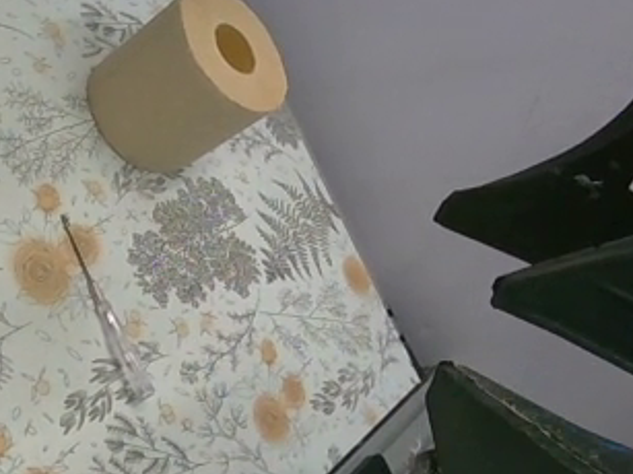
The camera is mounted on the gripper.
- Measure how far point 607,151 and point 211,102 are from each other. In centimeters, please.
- around 26.4 centimeters
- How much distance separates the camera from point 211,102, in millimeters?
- around 553 millimeters
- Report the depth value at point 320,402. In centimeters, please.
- around 67.9 centimeters
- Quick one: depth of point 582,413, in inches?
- around 32.3 inches
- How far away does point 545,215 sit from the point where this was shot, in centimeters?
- around 39.8 centimeters
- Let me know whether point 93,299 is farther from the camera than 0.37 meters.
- yes
